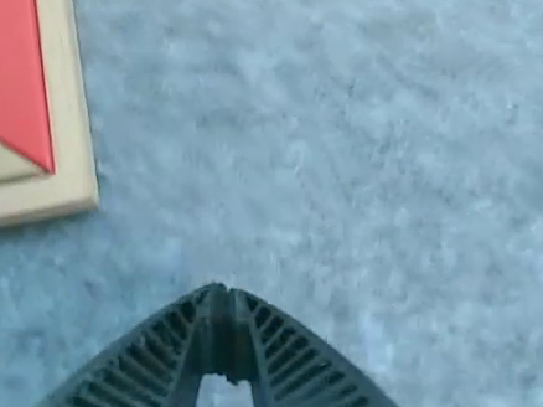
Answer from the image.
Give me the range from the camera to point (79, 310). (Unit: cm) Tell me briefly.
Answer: It's 15.5 cm away.
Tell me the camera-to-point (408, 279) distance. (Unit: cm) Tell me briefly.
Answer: Point (408, 279) sits about 16.1 cm away.
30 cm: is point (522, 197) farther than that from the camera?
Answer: No.
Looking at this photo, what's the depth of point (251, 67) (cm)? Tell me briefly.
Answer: Somewhere near 18.2 cm.
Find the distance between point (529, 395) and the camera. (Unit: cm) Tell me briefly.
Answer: 15.1 cm from the camera.
